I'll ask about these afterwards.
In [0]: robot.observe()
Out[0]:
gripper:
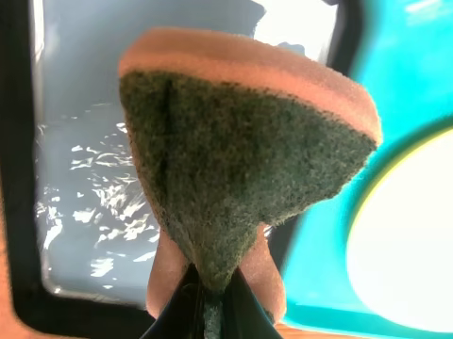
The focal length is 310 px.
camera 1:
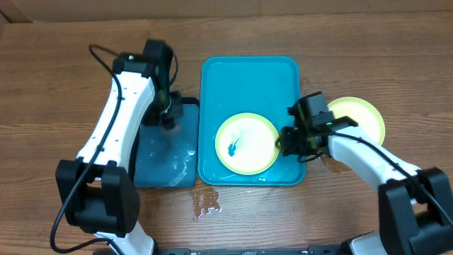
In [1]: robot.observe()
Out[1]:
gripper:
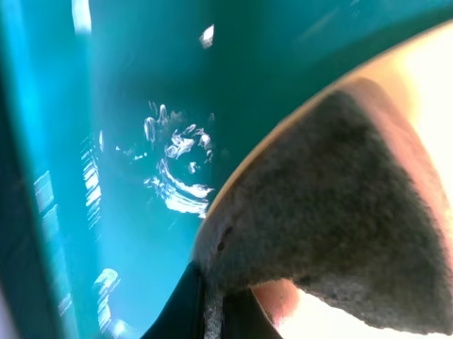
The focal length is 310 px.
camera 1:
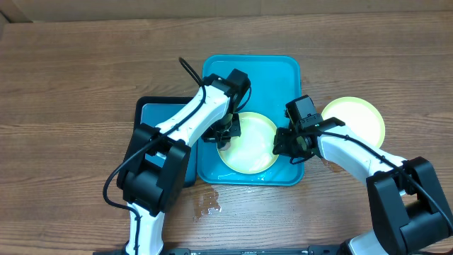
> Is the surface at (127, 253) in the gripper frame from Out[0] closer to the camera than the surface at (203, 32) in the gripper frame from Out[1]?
nope
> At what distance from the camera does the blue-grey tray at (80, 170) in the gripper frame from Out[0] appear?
approximately 212 mm
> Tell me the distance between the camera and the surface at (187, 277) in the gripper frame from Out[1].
approximately 80 mm
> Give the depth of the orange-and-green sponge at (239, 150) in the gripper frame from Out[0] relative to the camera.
approximately 83 mm
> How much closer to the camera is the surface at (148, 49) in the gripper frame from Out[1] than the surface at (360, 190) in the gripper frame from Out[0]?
146 mm
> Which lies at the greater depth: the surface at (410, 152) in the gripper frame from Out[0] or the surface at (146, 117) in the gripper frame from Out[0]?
the surface at (410, 152) in the gripper frame from Out[0]
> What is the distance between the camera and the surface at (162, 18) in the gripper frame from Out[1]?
approximately 80 mm
